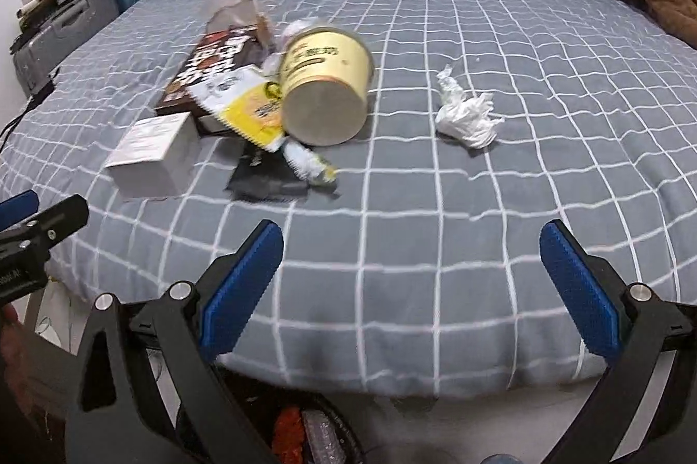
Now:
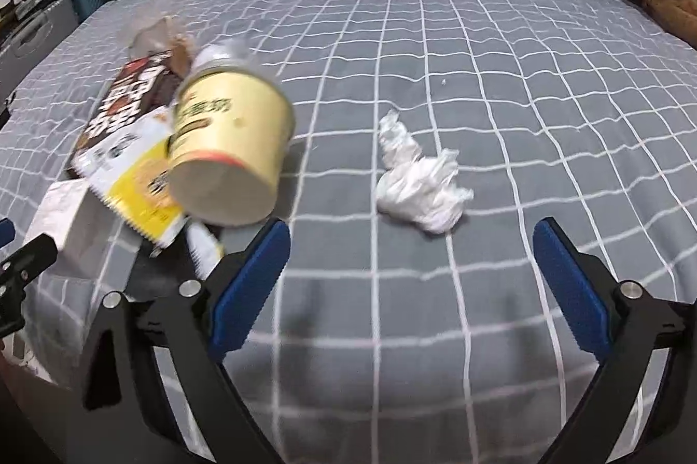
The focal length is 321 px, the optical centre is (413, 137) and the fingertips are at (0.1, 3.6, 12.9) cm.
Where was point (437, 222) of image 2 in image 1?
[479, 141]
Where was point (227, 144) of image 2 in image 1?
[339, 73]
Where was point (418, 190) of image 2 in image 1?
[467, 114]
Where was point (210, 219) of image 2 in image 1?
[304, 140]
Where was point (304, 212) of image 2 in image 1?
[381, 135]
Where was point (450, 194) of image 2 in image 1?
[488, 122]
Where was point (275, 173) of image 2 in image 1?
[365, 103]
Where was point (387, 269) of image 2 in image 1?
[445, 168]
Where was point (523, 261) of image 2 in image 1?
[540, 174]
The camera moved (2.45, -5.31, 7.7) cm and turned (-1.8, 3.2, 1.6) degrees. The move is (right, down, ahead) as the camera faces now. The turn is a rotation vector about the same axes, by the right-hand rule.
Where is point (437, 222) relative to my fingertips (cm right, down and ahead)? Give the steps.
In image 1: (479, 141)
Lens distortion: small
Corrected for the turn = (479, 141) rotated by (1.8, -3.2, -1.6) degrees = (460, 129)
Shift in y = 129 - 222 = -93 px
Pixels from centre = 129 - 137 = -8 px
Depth = (focal length · move down - pixels from centre · move ahead) / shift = (321 · (-5.31) - (-8) · 7.7) / (-93) = (-1704.51 - (-61.6)) / (-93) = -1642.91 / (-93) = 17.7 cm
Right of the camera ≈ 1.3 cm
Down from the camera ≈ 4.9 cm
Offset = (right, down, depth) - fingertips = (1.3, 4.9, 17.7) - (0.1, 3.6, 12.9) = (1.2, 1.3, 4.8) cm
Between the fingers? no
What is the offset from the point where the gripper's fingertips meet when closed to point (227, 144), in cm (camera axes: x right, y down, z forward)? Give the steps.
In image 1: (339, 73)
Lens distortion: too large to triangulate
Depth ≈ 13.6 cm
Right of the camera ≈ -9.0 cm
Down from the camera ≈ 0.3 cm
Offset = (right, down, depth) - fingertips = (-9.0, 0.3, 13.6) - (0.1, 3.6, 12.9) = (-9.1, -3.3, 0.7) cm
Between the fingers? no
